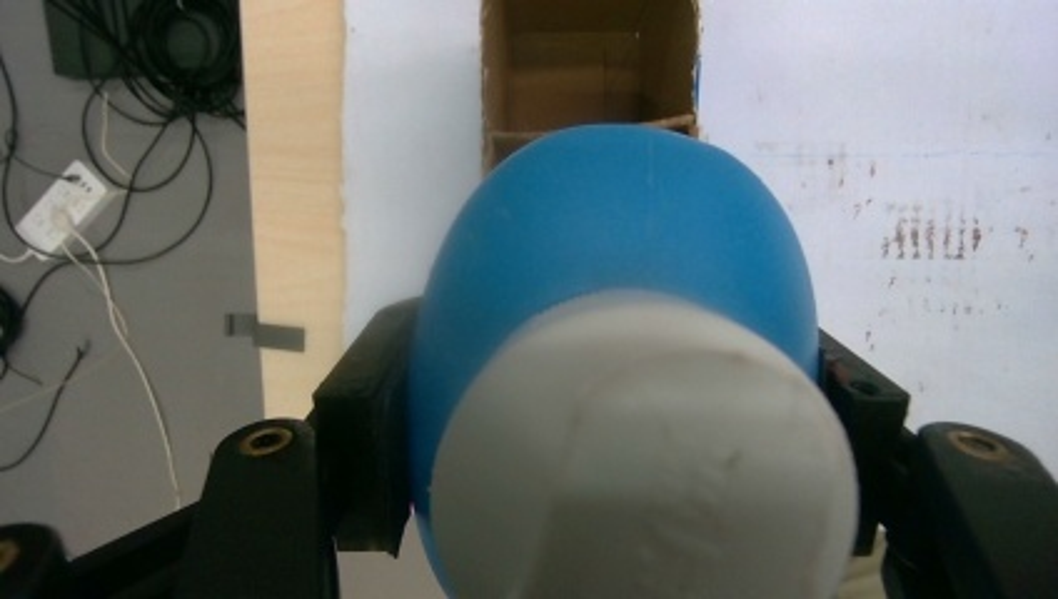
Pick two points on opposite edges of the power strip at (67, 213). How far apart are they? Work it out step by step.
True size ≈ 10.6 cm
Edge pixels: (46, 193), (85, 229)
Size in pixels = √((85 - 46)² + (229 - 193)²) = 53 px
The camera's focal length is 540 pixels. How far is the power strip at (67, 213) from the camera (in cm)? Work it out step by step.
Distance from the camera = focal length × true size / size in pixels = 540 × 10.6 / 53 = 108.0 cm
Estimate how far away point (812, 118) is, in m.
0.411
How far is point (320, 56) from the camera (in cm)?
42.4
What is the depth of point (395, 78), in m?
0.420
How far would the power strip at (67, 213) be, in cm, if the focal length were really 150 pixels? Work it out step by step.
Distance from the camera = focal length × true size / size in pixels = 150 × 10.6 / 53 = 30.0 cm
